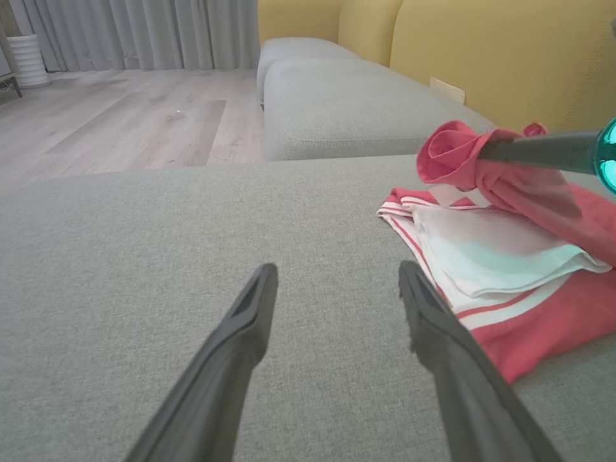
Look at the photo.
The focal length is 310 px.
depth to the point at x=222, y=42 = 3.3 meters
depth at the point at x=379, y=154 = 0.7 meters
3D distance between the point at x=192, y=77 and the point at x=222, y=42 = 0.6 meters
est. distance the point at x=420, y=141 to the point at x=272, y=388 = 0.6 meters
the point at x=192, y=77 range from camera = 3.0 meters
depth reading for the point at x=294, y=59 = 1.5 meters
